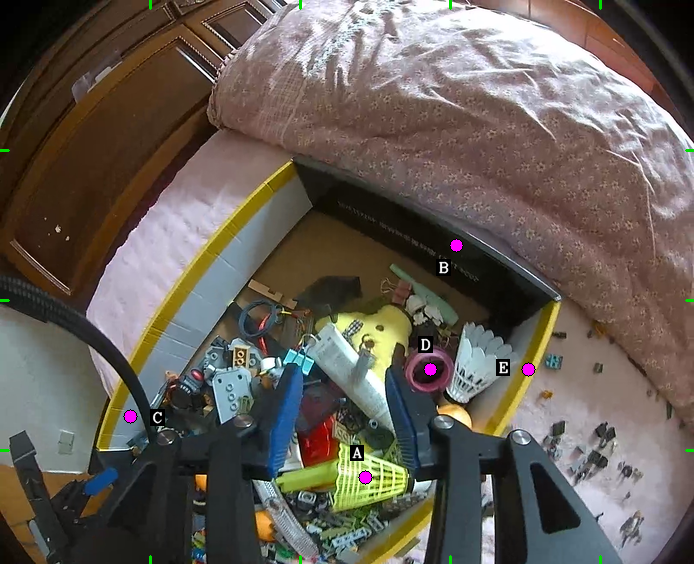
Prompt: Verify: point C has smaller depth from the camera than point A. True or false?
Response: false

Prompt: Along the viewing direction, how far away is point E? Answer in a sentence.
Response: It's 157 mm away.

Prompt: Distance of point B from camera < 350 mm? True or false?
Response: true

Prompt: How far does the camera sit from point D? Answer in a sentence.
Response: I'd say 215 mm.

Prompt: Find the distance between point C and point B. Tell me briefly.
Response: About 431 mm apart.

